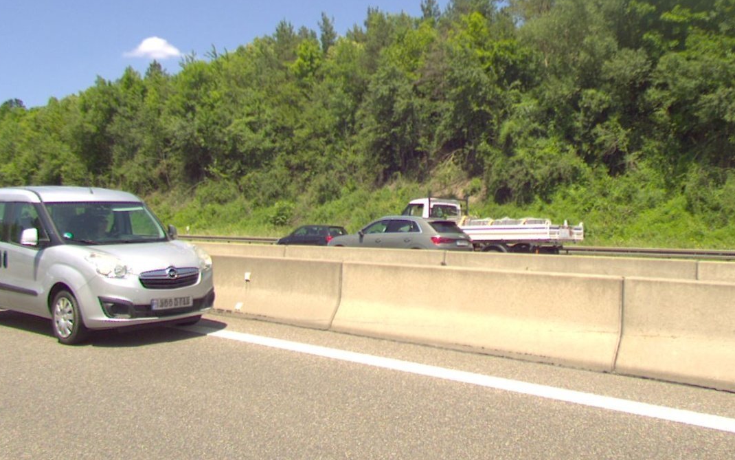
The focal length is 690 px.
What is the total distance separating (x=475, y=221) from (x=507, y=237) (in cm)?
98

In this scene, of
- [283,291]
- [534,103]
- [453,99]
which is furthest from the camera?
[453,99]

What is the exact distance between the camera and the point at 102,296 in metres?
7.52

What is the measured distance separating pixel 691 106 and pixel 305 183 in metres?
27.8

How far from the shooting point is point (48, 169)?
7435 cm

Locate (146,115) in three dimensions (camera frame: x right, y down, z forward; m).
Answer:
(-20.35, -10.27, 62.92)

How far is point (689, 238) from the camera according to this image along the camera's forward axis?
28735mm

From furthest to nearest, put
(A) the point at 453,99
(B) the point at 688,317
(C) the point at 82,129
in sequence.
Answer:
(C) the point at 82,129, (A) the point at 453,99, (B) the point at 688,317

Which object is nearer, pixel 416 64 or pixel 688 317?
pixel 688 317

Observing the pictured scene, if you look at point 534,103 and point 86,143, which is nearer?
point 534,103

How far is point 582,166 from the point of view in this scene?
36.3 m

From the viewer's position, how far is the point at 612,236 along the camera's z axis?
17.8 metres

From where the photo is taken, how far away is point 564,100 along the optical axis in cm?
3751

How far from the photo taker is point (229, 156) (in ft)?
185

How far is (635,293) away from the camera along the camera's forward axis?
20.0ft

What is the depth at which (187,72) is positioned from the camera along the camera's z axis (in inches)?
2441

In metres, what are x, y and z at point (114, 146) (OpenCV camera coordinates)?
(-27.17, -8.75, 73.54)

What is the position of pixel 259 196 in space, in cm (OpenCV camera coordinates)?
(-815, -242, 5194)

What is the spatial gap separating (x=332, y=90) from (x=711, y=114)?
3413 cm

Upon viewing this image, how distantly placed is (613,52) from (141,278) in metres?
33.7

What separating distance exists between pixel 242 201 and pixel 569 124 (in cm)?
2579

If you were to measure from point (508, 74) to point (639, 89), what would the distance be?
24.9 ft
